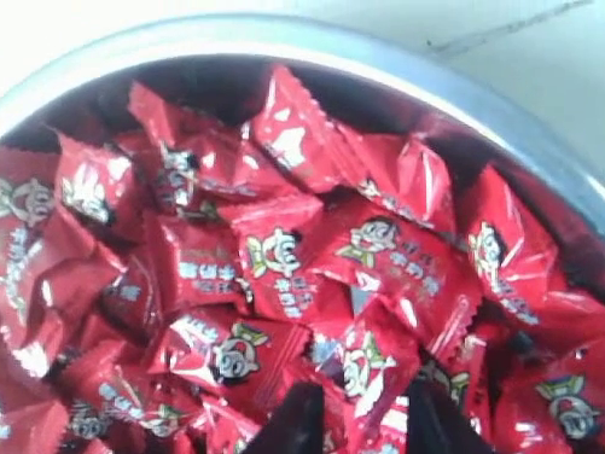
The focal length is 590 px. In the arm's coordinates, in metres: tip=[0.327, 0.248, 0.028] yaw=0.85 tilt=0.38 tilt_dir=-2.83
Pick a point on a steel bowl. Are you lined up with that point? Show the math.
Steel bowl: pixel (379, 87)
Spot straight below the gripper: (384, 399)
Offset right in the picture ≈ -0.003 m
Offset up in the picture ≈ 0.067 m
Picture right, in the arm's axes = (cos(yaw), sin(yaw)) = (cos(0.85), sin(0.85)) = (0.660, 0.751)
Picture up, in the arm's axes = (-sin(yaw), cos(yaw)) = (-0.751, 0.660)
Move = offset right × picture right + offset up × picture up = -0.003 × (0.660, 0.751) + 0.067 × (-0.751, 0.660) = (-0.052, 0.042) m
New position = tip + move = (0.327, 0.248) + (-0.052, 0.042) = (0.275, 0.290) m
Distance to move = √((-0.052)² + 0.042²) = 0.067 m
Lined up (within 0.02 m)? 0.067 ≥ 0.02, so no
